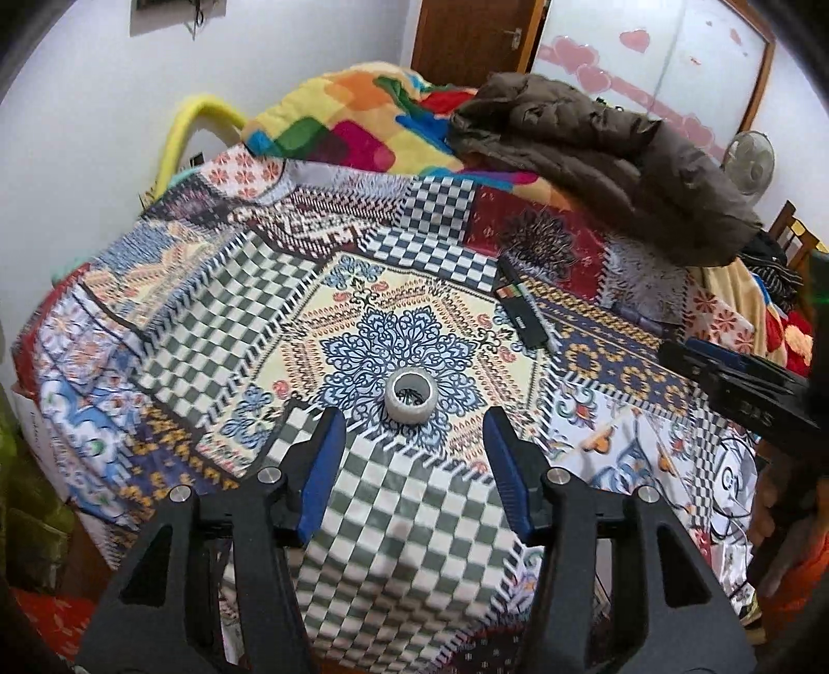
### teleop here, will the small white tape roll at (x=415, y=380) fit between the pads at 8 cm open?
Yes

